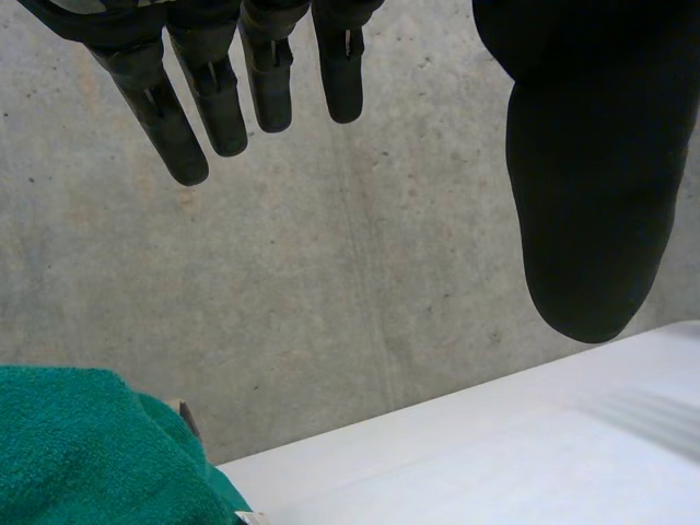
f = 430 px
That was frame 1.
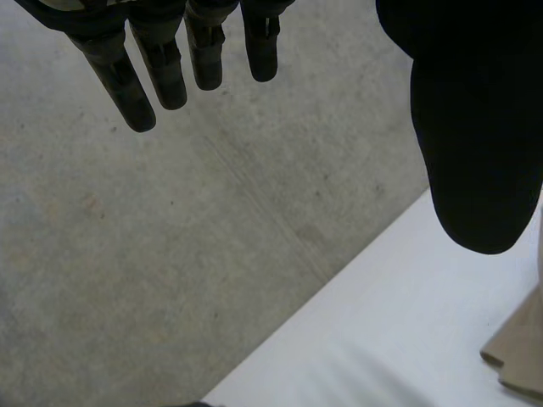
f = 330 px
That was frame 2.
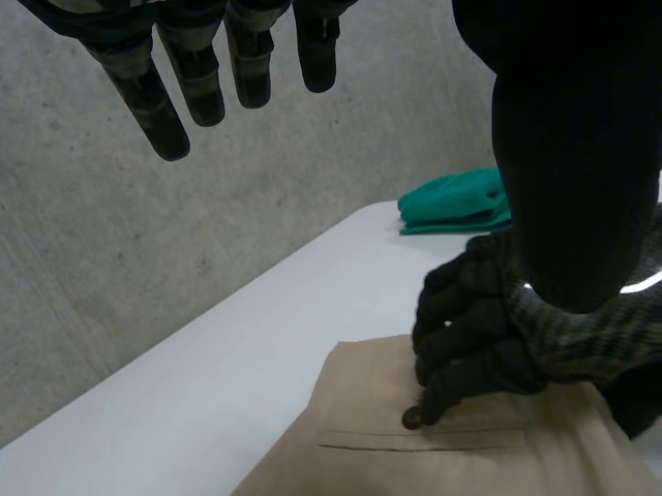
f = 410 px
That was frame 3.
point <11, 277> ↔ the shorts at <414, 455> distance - 551 millimeters
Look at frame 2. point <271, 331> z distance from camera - 648 millimeters
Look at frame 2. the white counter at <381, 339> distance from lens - 399 millimeters
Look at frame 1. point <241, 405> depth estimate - 665 millimeters
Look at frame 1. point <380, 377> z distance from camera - 718 millimeters
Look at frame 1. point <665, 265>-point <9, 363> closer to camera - point <9, 363>
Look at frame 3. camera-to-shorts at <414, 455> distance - 271 millimeters
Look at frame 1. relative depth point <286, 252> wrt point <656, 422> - 175 millimeters
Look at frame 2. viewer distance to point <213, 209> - 640 millimeters
